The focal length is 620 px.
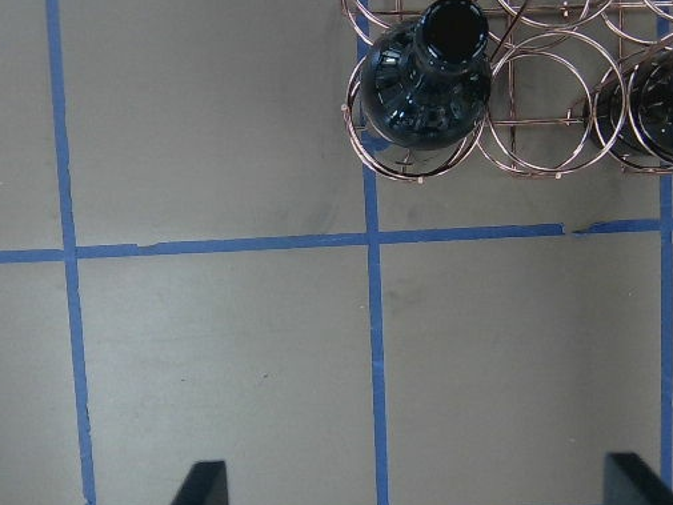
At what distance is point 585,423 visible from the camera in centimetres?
50.5

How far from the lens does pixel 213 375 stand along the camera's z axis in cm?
51.4

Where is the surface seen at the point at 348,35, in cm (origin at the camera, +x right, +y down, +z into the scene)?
(0.9, -17.1, 48.1)

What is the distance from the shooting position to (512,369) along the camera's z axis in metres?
0.503

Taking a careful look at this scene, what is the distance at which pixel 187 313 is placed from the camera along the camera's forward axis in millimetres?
510

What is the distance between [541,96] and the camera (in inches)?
18.84

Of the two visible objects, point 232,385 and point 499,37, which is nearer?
point 499,37

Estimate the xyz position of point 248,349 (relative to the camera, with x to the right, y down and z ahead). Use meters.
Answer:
(-0.072, 0.080, 0.511)

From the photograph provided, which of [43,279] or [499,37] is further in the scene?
[43,279]

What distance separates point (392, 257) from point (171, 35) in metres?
0.247

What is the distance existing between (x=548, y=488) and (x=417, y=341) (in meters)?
0.167

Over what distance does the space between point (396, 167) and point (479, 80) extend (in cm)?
18.2

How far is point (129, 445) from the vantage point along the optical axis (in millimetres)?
524

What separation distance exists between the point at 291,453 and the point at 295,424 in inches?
1.00

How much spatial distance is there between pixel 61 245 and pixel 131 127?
0.111m

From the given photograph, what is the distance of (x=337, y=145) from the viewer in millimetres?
490

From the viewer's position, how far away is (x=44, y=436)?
52.6 cm

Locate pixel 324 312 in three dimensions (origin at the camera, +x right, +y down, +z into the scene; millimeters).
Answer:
(-10, 49, 505)

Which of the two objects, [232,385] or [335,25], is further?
[232,385]

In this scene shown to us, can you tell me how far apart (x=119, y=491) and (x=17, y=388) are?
119 mm

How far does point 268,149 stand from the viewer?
49.3 cm
